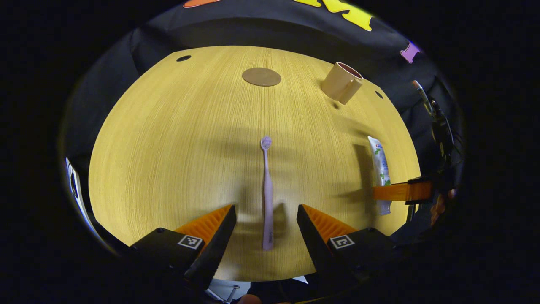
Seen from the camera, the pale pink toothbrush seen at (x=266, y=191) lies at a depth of 16.4 centimetres.
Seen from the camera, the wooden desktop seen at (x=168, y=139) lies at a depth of 16.7 centimetres.
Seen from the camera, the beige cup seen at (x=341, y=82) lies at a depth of 22.9 centimetres.
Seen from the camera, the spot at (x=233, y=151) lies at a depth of 18.2 centimetres.
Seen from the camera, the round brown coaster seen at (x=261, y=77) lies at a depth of 26.1 centimetres.
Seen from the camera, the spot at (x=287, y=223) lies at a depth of 15.5 centimetres.
